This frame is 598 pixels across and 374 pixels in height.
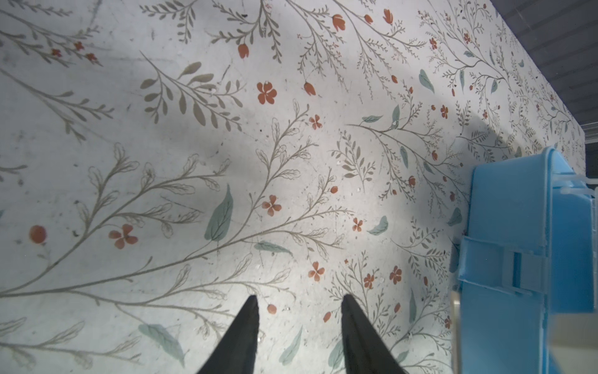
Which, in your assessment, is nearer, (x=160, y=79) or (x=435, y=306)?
(x=160, y=79)

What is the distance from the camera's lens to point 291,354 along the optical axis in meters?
0.155

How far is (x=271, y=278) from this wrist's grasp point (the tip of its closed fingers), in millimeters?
62

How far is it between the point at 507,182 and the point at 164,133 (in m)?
0.351

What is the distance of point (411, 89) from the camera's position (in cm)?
24.0

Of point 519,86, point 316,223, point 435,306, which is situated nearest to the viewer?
point 316,223

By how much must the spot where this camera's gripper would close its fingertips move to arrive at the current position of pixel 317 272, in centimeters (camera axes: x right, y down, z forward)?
(1.5, 1.3, 7.6)

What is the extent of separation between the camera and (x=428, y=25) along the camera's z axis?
0.263 m

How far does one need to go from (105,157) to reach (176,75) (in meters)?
0.061

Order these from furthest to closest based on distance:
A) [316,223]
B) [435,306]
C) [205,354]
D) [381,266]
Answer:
[435,306] > [381,266] > [316,223] > [205,354]

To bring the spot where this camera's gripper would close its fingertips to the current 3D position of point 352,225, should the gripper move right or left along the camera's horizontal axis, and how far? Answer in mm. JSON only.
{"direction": "right", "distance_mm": 48}

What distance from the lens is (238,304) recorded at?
0.463 ft

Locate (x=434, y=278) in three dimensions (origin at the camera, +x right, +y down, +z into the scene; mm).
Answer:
(153, 96, 236)

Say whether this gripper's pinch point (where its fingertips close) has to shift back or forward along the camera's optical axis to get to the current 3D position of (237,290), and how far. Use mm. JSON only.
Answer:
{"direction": "forward", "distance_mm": 47}

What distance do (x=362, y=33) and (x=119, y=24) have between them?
197mm

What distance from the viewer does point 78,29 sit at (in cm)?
11.3

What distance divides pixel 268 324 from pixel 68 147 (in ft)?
0.503

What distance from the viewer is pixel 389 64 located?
0.738ft

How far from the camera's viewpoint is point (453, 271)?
253mm

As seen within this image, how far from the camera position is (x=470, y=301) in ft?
0.796

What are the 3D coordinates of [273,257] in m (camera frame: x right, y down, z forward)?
(-0.019, 0.048, 0.154)

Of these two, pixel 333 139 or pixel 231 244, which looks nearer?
pixel 231 244

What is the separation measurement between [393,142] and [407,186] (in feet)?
0.153

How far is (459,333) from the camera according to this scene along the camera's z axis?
24.3 centimetres

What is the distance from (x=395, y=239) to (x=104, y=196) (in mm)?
230

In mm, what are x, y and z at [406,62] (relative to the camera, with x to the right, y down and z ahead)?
(123, -133, 239)

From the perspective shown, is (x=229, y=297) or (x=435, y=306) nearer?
(x=229, y=297)
